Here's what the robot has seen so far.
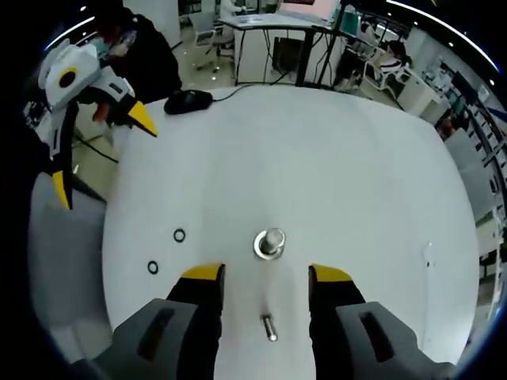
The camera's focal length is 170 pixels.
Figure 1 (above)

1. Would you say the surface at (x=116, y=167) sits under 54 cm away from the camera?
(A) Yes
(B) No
A
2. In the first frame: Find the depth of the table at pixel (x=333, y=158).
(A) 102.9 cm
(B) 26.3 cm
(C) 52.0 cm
B
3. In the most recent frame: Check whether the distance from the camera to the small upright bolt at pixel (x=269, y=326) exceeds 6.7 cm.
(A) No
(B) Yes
B
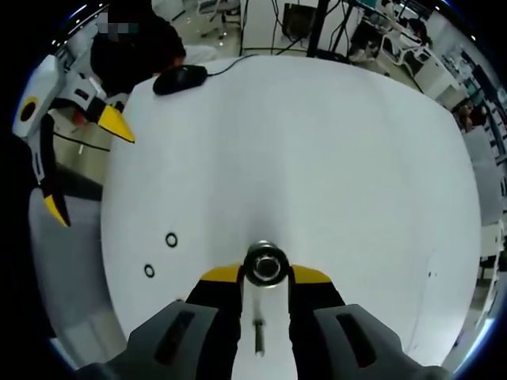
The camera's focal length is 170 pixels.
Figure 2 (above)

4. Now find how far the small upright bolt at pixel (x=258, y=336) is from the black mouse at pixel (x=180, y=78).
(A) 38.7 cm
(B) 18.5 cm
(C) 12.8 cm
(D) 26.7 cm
A
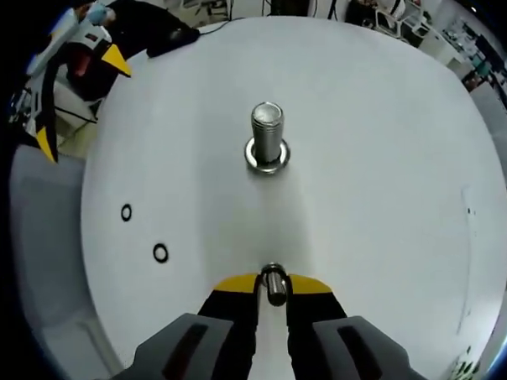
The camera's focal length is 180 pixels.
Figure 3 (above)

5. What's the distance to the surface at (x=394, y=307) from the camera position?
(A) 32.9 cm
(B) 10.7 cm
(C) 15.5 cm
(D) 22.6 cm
B
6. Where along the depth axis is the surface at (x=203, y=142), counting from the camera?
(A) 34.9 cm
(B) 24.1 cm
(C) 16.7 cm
C
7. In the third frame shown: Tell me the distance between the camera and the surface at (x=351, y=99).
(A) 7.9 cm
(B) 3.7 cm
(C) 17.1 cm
C
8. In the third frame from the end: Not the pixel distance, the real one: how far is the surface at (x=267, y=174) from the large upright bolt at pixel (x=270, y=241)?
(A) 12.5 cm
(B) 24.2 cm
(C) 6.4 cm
A
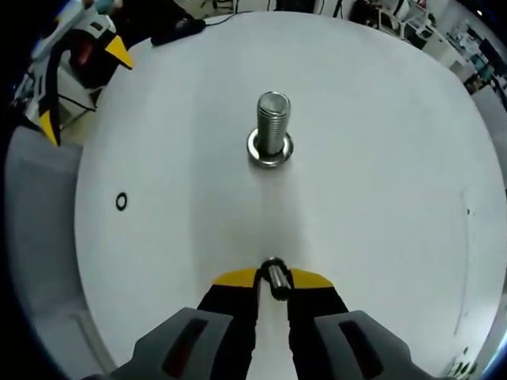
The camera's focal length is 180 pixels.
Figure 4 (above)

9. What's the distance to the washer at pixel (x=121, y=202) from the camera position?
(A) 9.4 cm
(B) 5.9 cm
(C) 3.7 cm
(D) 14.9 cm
D
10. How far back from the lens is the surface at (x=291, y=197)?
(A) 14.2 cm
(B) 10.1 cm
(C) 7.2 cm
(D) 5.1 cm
A
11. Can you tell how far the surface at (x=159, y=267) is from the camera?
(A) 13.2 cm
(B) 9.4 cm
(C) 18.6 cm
A
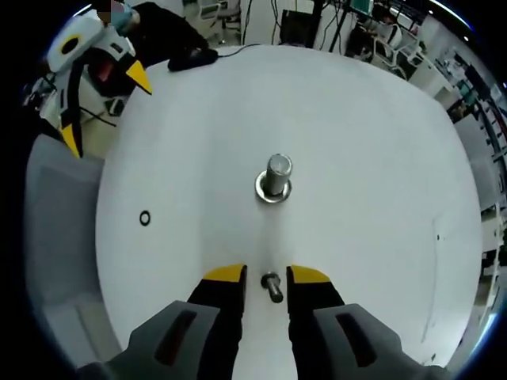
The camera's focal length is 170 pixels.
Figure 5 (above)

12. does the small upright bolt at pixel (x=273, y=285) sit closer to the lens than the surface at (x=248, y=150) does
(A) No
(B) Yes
B
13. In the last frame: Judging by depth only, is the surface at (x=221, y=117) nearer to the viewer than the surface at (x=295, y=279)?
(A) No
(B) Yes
A
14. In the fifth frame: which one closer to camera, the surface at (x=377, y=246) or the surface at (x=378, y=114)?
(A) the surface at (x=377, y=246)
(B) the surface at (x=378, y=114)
A
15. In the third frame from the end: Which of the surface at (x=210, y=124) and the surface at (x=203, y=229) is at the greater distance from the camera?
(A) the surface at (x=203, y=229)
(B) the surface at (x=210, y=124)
B
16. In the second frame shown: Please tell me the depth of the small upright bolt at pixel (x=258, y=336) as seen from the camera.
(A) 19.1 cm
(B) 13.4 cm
B
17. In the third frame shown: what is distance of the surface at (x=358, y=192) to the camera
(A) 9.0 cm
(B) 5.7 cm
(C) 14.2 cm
C
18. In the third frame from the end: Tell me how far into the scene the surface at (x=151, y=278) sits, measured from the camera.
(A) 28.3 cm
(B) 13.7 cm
B
